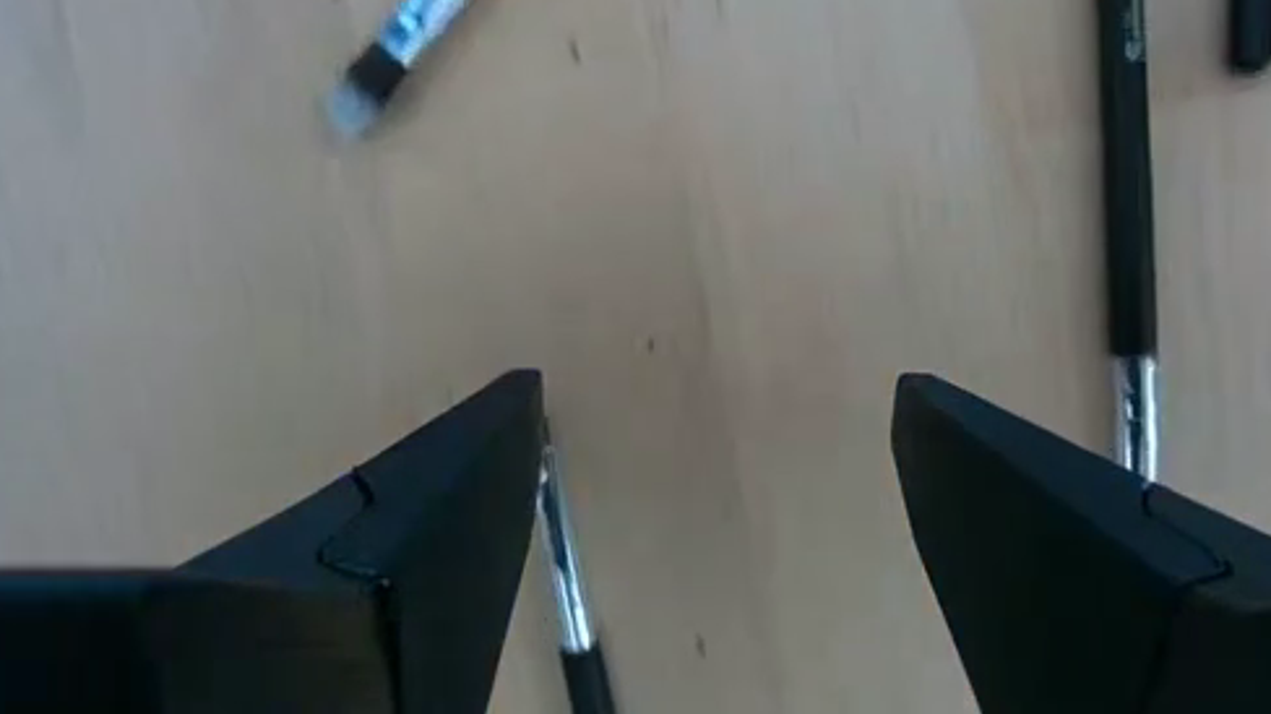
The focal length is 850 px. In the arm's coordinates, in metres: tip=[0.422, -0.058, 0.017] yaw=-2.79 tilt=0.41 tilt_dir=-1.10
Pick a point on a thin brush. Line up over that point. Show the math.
Thin brush: at (569, 605)
Going straight down, the gripper lands at: (711, 393)
Error right in the picture ≈ -0.022 m
Error up in the picture ≈ -0.032 m
Picture right, in the arm's axes = (cos(yaw), sin(yaw)) = (cos(-2.79), sin(-2.79)) = (-0.939, -0.344)
Picture up, in the arm's axes = (-sin(yaw), cos(yaw)) = (0.344, -0.939)
Move = error right · picture right + error up · picture up = -0.022 · (-0.939, -0.344) + (-0.032) · (0.344, -0.939) = (0.010, 0.038) m
Goal = tip + move = (0.422, -0.058) + (0.010, 0.038) = (0.432, -0.020) m
Length of the move = √(0.010² + 0.038²) = 0.039 m
Lined up already (within 0.02 m)? 0.039 ≥ 0.02, so no
